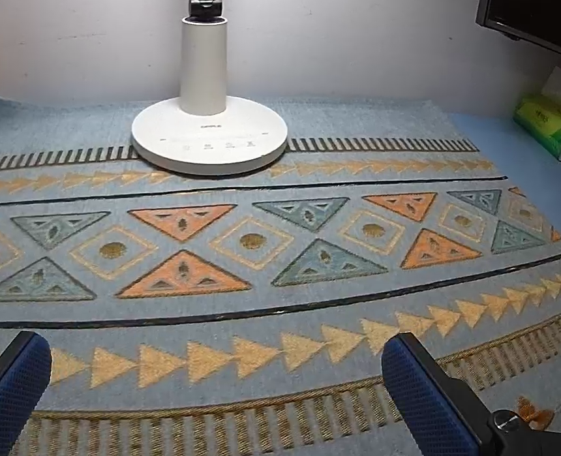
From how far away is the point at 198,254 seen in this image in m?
0.272

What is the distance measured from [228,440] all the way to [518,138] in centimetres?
60.2

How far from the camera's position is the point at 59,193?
0.303m

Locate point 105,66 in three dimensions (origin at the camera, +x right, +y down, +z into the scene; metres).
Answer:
(-0.199, -0.191, 0.409)

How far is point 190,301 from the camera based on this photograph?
0.240 meters

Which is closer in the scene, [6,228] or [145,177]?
[6,228]

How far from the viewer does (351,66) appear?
49.1 cm

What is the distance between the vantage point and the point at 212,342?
0.723ft

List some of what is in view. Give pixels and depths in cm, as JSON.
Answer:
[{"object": "patterned blue woven mat", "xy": [192, 241], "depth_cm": 28.2}, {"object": "white desk lamp", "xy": [209, 137], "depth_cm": 36.8}]

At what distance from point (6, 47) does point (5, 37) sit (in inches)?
0.49

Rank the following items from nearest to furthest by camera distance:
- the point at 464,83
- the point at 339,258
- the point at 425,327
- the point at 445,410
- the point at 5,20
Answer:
the point at 445,410, the point at 425,327, the point at 339,258, the point at 5,20, the point at 464,83

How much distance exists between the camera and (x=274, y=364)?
0.705 ft

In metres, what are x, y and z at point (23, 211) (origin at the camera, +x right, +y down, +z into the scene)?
(-0.208, -0.013, 0.279)

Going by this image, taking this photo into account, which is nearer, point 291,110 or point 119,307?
point 119,307

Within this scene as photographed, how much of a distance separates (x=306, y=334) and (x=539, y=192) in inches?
14.83

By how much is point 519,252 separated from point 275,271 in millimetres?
232

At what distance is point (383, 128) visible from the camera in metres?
0.477

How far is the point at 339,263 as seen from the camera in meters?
0.285
